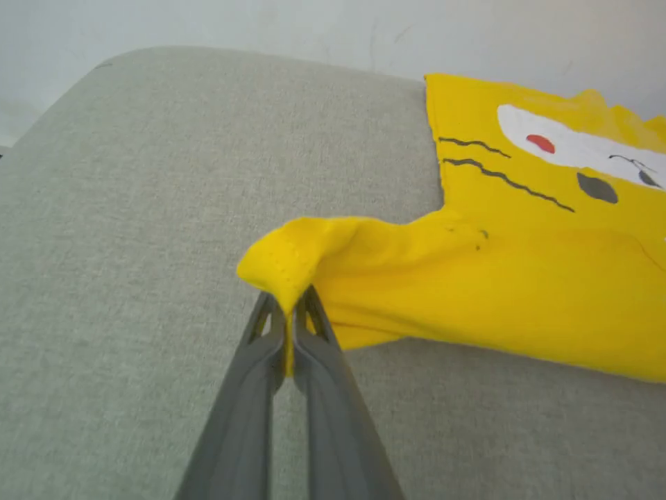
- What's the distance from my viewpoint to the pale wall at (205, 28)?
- 454mm
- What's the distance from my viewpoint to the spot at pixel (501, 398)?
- 156mm
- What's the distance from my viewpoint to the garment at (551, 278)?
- 185mm
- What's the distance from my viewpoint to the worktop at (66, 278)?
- 160mm
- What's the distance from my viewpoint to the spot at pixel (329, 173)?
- 224mm
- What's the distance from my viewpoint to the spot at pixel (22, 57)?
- 497mm
